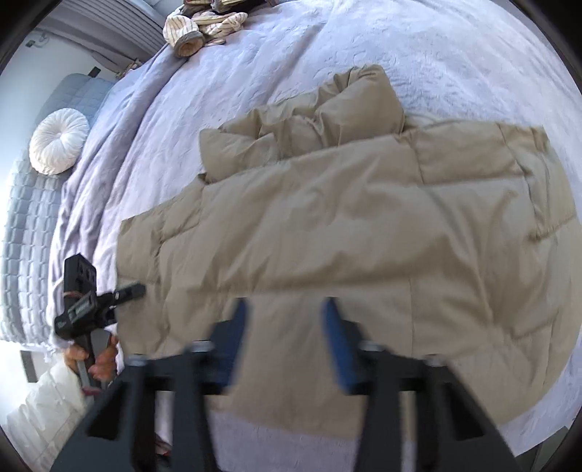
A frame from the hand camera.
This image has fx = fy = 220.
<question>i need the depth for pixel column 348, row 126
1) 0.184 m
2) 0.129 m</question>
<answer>1) 0.184 m</answer>
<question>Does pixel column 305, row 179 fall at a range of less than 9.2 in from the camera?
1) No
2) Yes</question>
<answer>2) Yes</answer>
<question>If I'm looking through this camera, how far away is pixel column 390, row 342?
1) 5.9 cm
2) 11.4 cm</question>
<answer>2) 11.4 cm</answer>
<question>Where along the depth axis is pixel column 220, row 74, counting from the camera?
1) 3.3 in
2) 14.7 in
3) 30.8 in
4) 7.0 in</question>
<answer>2) 14.7 in</answer>
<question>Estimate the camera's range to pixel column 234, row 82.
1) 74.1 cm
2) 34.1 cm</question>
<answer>2) 34.1 cm</answer>
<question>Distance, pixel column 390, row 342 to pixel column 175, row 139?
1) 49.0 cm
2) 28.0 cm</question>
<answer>1) 49.0 cm</answer>
